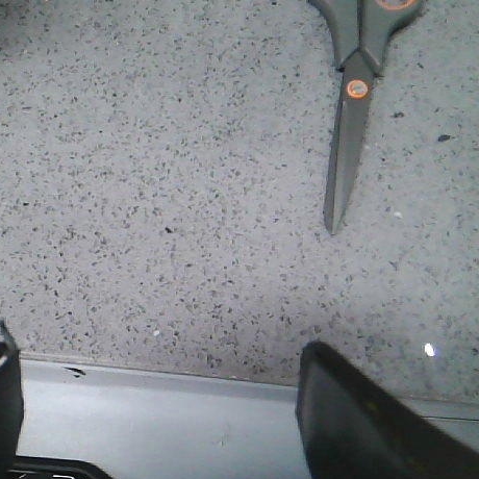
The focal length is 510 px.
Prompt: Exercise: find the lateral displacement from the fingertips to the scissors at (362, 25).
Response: About 0.112 m right.

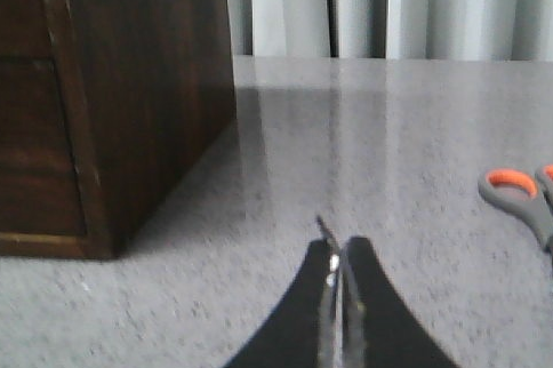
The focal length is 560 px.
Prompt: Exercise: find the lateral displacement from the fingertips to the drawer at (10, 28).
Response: About 0.160 m left.

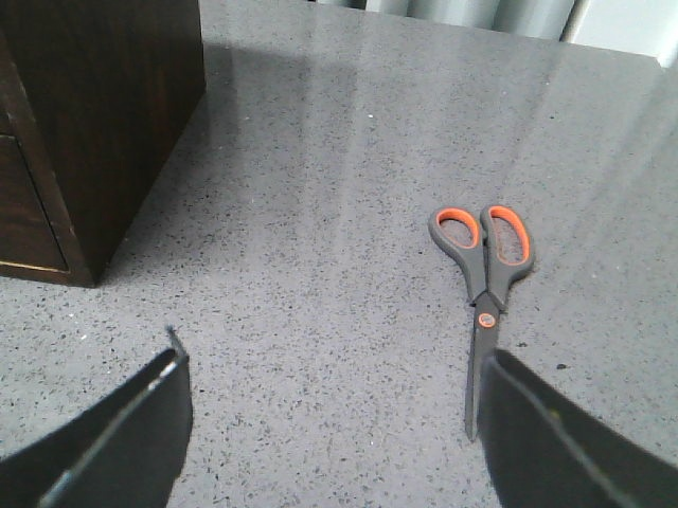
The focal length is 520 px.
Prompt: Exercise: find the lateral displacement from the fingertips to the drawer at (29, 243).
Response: About 0.181 m left.

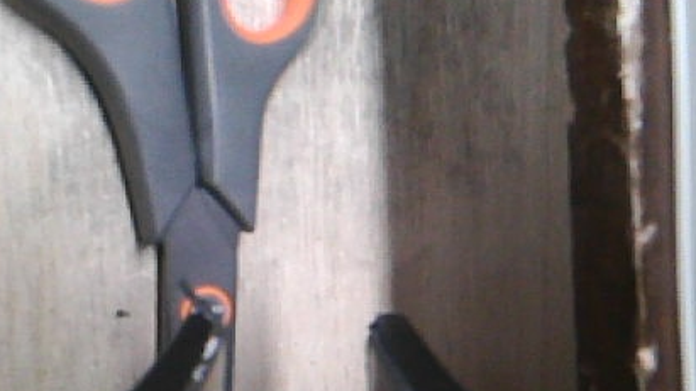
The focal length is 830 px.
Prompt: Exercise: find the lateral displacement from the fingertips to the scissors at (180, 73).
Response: About 0.028 m left.

